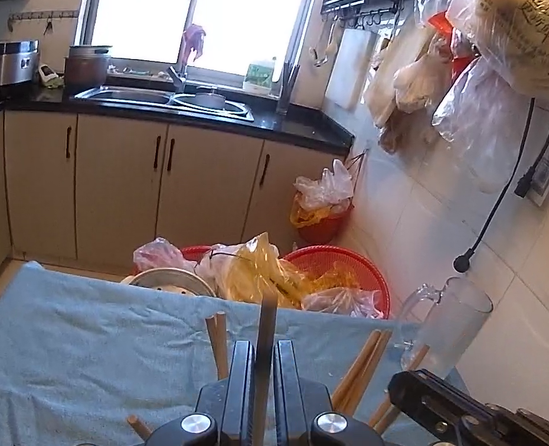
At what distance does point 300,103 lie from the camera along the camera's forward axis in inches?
71.66

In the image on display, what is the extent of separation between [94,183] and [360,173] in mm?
1038

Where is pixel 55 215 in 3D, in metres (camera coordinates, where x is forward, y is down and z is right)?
(1.379, -0.053, -0.951)

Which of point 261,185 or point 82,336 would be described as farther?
point 261,185

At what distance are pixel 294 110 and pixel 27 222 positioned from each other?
142.1 cm

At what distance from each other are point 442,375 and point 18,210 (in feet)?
5.49

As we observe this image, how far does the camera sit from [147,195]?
1.41m

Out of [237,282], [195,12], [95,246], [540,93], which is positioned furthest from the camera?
[195,12]

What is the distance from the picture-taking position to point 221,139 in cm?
134.2

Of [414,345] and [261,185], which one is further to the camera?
[261,185]

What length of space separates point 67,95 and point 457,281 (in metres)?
1.54

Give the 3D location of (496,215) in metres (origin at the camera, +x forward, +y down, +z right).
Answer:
(0.629, -0.025, 0.441)

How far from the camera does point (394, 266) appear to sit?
0.98m

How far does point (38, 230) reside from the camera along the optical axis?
55.12 inches

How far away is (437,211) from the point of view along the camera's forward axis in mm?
827

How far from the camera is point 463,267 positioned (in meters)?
0.67

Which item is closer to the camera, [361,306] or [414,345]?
[414,345]

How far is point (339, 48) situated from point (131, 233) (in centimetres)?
129.1

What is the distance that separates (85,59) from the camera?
1397mm

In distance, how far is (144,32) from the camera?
165.9 centimetres

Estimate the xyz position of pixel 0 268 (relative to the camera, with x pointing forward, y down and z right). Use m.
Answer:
(1.351, 0.182, -1.289)

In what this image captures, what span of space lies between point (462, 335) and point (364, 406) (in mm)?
168

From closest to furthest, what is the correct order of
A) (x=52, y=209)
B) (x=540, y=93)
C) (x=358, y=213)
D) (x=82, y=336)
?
1. (x=82, y=336)
2. (x=540, y=93)
3. (x=358, y=213)
4. (x=52, y=209)
